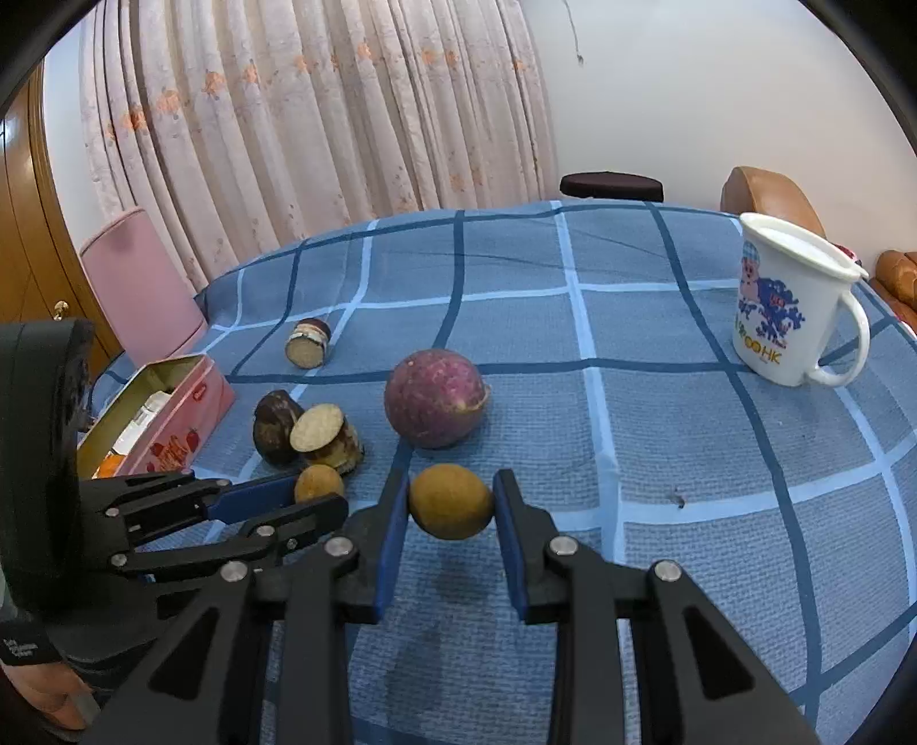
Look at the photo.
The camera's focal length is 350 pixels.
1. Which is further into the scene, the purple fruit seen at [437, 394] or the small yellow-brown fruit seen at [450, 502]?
purple fruit
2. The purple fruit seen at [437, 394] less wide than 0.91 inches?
no
